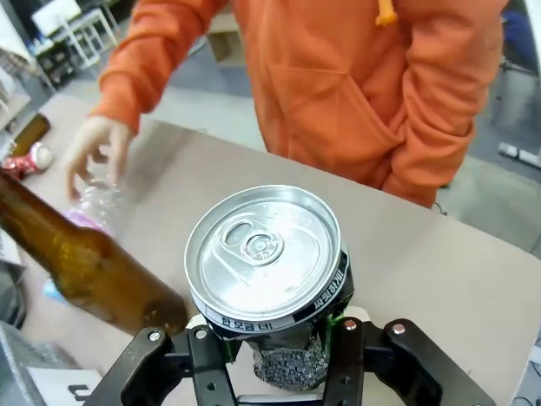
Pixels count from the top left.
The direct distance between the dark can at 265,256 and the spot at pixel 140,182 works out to 0.333 metres.
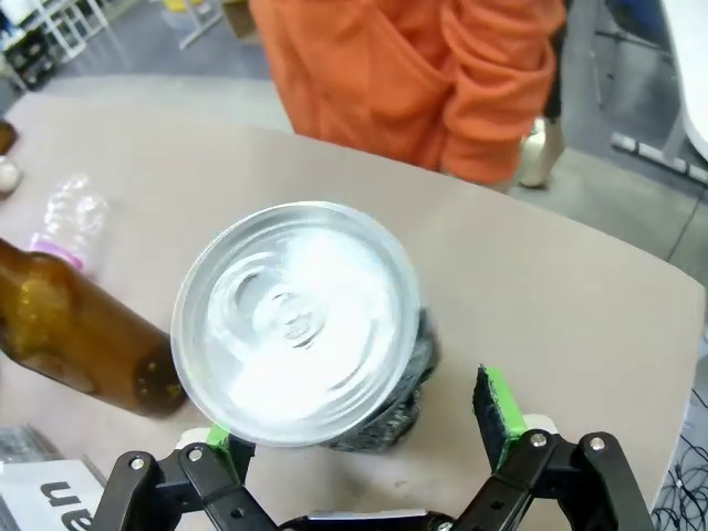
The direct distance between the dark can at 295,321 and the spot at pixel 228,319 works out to 0.016 metres.
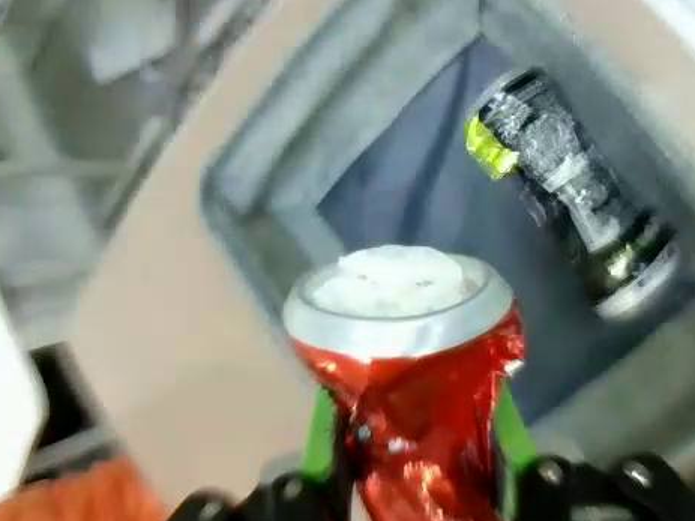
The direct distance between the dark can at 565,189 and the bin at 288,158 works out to 0.180 metres.
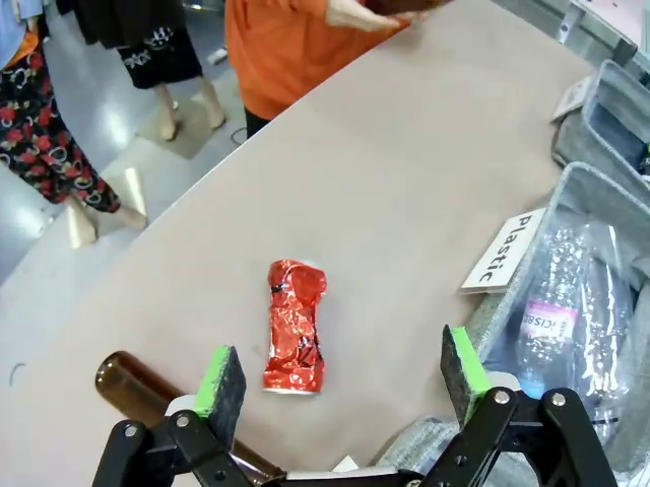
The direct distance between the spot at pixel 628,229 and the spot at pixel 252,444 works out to 0.496 metres.
